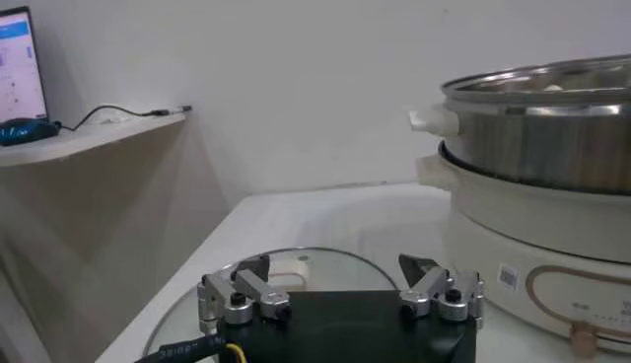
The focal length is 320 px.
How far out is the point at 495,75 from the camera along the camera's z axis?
42.9cm

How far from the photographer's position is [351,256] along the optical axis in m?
0.46

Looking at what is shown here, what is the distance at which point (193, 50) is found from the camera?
681mm

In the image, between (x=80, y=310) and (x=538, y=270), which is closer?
(x=538, y=270)

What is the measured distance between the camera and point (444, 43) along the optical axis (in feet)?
1.98

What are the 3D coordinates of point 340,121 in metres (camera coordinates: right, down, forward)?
(0.046, -0.133, 0.687)

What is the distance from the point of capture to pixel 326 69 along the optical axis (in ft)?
2.15

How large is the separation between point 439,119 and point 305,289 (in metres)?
0.22

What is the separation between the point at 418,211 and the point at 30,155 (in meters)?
0.59

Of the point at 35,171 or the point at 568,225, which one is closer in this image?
the point at 568,225

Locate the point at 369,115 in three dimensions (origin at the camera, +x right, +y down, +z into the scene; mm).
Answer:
(105, -143, 674)

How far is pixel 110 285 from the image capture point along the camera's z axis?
91.3 cm

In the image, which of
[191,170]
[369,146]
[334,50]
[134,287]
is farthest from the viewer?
[134,287]

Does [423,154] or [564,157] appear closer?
[564,157]

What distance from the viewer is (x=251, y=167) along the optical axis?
74.7 cm

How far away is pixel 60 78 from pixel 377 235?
0.80 m

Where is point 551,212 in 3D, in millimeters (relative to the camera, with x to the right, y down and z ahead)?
(187, 22, 258)

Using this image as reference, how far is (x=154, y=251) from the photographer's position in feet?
2.81

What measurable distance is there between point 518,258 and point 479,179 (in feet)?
0.26

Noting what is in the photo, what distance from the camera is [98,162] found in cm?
78.8

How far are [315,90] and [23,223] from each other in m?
0.88

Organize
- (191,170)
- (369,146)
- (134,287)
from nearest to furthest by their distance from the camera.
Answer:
1. (369,146)
2. (191,170)
3. (134,287)

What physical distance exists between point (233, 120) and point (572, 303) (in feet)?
2.13
